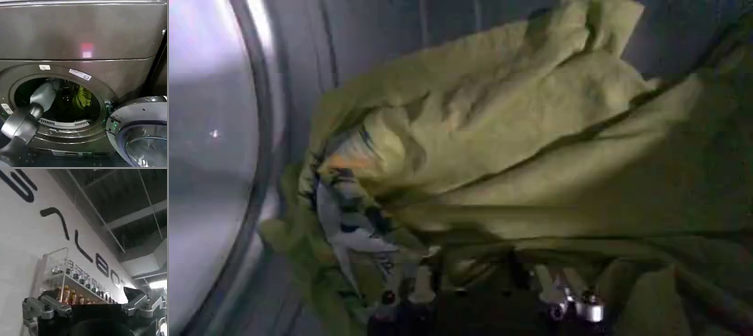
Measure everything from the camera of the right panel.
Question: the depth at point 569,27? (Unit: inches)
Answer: Point 569,27 sits about 8.0 inches away.

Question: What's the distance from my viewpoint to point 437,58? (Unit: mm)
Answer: Looks like 203 millimeters.

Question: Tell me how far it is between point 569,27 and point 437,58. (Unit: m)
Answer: Approximately 0.091 meters.

